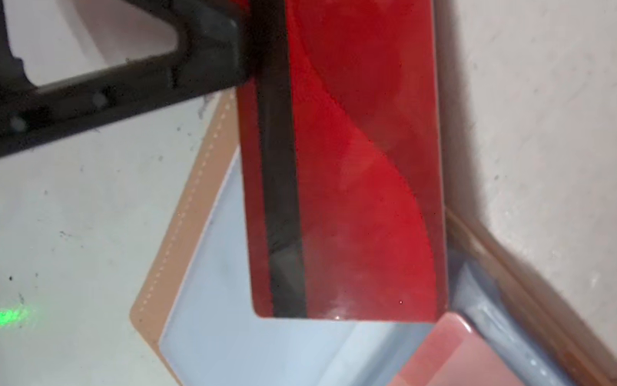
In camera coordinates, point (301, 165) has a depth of 12.5 centimeters.
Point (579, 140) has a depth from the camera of 8.7 centimeters.
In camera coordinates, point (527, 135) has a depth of 9.4 centimeters.
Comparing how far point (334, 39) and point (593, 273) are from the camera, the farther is point (334, 39).
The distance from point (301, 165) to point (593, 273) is 6.8 centimeters.
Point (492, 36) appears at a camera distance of 9.8 centimeters.
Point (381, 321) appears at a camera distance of 11.1 centimeters.
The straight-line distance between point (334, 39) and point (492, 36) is 3.5 centimeters.
